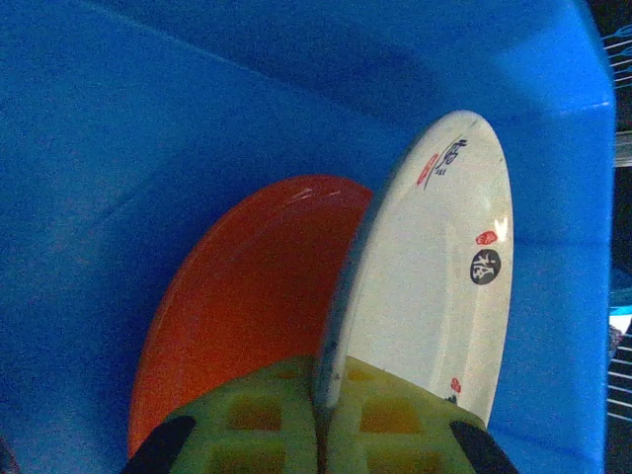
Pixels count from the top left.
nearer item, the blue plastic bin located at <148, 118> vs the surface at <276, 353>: blue plastic bin located at <148, 118>
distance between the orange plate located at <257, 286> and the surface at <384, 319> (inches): 1.8
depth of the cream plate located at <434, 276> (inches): 6.3
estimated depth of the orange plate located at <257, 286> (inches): 5.1
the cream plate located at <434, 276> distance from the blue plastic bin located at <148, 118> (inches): 4.7
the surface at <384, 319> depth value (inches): 5.2
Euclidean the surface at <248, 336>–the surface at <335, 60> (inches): 3.9
